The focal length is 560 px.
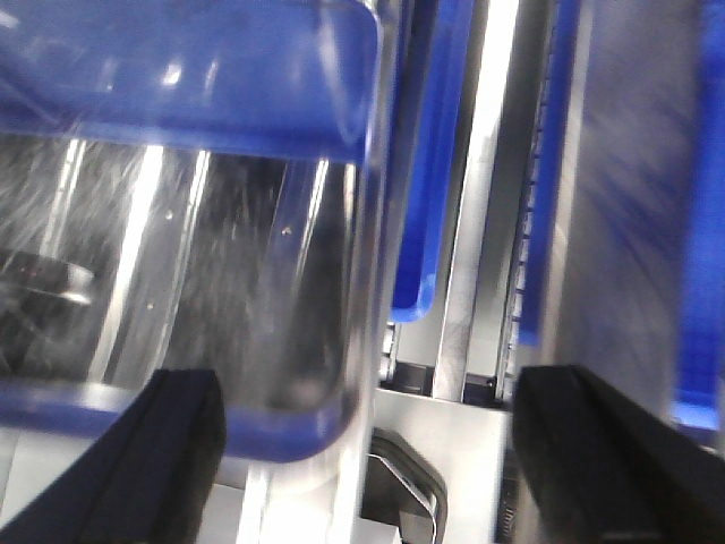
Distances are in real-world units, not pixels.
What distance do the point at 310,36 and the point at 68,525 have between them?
24.1 centimetres

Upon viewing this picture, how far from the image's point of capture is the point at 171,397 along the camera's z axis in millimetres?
101

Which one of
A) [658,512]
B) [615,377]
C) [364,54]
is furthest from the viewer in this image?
[364,54]

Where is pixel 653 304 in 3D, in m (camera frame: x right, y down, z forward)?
(0.101, 0.018, 0.197)

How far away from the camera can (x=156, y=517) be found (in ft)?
0.245

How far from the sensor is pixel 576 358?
20.3 centimetres

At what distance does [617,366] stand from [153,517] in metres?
0.166

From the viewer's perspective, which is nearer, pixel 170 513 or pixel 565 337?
pixel 170 513

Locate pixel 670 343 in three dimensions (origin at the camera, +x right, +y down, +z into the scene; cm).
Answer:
(10.5, 3.1, 19.3)

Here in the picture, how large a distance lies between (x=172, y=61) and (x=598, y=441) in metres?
0.288

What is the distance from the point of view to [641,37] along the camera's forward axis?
21.6cm

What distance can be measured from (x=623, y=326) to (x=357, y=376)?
96mm

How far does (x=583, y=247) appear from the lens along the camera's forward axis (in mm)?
210

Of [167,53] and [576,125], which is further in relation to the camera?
[167,53]

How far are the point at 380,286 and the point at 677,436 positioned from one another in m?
0.142

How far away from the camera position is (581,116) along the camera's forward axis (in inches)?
8.79

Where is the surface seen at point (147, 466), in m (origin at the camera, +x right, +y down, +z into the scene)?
(-0.032, 0.031, 0.083)

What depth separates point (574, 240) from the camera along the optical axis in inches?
8.38

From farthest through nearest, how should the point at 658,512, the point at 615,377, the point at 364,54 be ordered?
the point at 364,54 → the point at 615,377 → the point at 658,512

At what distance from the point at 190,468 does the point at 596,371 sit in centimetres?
15.0

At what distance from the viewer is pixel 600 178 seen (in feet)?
0.702

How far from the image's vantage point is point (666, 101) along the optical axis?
21.1cm

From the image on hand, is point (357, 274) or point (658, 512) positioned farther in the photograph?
point (357, 274)
